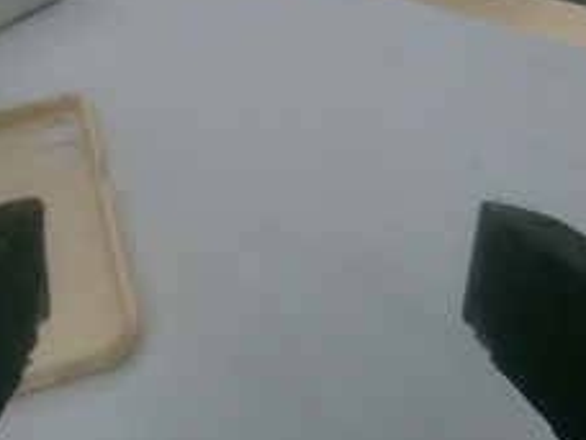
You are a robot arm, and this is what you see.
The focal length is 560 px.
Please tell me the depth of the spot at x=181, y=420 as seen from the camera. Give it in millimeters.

Estimated at 190 millimeters.

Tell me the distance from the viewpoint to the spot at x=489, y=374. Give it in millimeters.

Looks like 208 millimeters.

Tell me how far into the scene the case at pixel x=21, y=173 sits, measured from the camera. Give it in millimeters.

Roughly 264 millimeters.

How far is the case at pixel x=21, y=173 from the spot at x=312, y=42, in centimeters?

The distance is about 19.1 centimeters.

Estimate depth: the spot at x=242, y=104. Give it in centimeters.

It's roughly 30.6 centimeters from the lens.

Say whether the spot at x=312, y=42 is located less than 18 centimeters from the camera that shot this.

no

